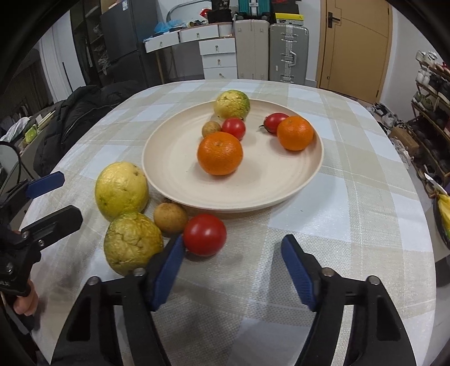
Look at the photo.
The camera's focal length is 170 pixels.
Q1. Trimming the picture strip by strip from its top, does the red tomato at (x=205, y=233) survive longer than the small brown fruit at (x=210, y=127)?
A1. yes

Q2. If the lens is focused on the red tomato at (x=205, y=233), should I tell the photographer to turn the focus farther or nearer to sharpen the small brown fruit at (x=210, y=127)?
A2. farther

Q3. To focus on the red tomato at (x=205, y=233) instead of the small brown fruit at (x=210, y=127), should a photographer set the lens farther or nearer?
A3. nearer

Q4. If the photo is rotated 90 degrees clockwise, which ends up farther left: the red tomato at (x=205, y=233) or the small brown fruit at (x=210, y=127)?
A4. the red tomato

